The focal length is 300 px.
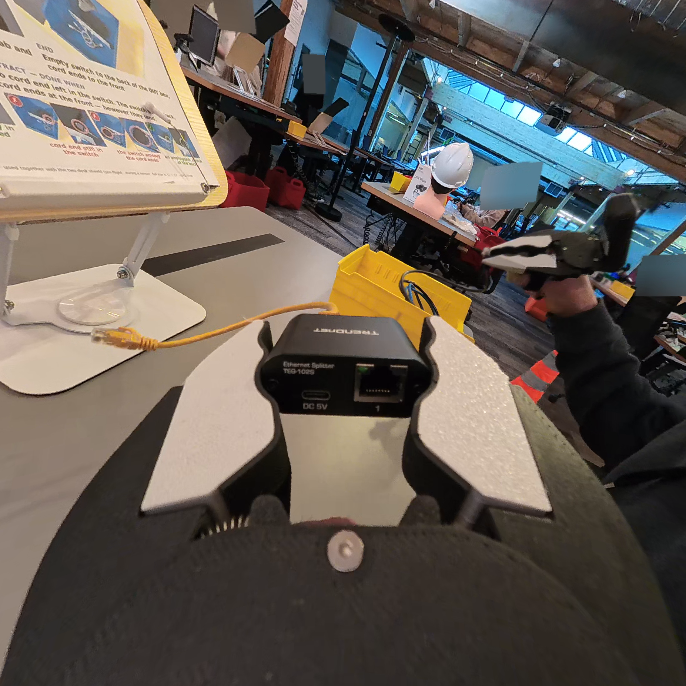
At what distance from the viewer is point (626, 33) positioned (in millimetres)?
2786

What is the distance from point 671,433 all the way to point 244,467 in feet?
1.568

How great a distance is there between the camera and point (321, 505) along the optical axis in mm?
301

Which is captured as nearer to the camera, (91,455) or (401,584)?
(401,584)

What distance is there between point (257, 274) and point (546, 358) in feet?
4.413

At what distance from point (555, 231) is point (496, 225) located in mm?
3007

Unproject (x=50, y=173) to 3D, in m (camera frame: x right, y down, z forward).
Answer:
(-0.226, -0.131, 0.234)

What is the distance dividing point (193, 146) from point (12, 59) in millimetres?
155

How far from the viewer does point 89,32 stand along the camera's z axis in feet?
0.929

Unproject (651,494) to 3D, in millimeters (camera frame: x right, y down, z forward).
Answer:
(306, 150, 292)

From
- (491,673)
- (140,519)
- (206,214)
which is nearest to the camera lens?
(491,673)

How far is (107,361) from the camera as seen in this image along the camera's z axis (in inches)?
12.97

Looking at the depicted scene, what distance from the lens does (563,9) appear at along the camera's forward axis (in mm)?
2854

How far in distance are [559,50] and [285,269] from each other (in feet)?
14.361

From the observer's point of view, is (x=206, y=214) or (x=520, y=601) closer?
(x=520, y=601)

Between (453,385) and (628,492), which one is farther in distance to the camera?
(628,492)

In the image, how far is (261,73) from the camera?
12.278 ft

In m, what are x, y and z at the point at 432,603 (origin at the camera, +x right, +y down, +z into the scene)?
(0.013, 0.038, 0.043)

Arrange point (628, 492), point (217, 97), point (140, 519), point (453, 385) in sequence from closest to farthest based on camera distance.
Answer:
point (140, 519) → point (453, 385) → point (628, 492) → point (217, 97)

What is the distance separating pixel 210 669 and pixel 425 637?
0.028m

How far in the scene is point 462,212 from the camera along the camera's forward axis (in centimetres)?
241.6

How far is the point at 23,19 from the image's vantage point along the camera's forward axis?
0.788ft

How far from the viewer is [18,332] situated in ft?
1.032
